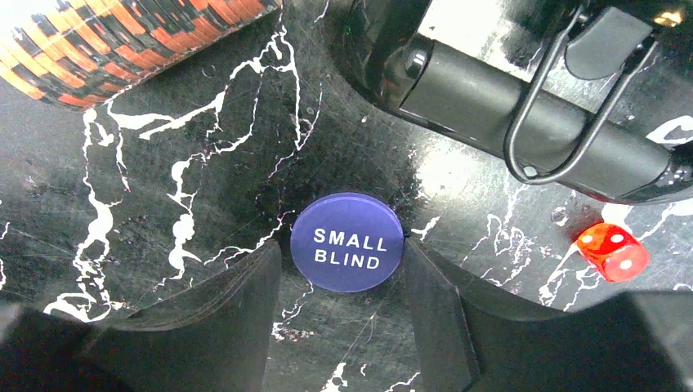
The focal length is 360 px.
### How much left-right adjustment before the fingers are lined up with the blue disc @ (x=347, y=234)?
Right 8 millimetres.

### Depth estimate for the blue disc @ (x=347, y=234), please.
Roughly 143 millimetres.

